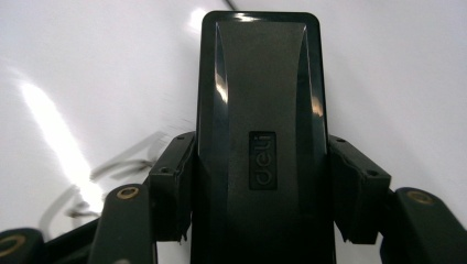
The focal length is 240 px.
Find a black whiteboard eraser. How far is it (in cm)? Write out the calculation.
Position in the image: (259, 144)
Endpoints: (196, 137), (326, 137)
Apparent span = 326 - 196 = 130 px
Physical span: about 4.3 cm
Depth = focal length * physical span / apparent span = 240 * 4.3 / 130 = 7.9 cm
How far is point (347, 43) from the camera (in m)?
0.140
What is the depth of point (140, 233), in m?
0.047
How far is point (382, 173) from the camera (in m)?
0.064
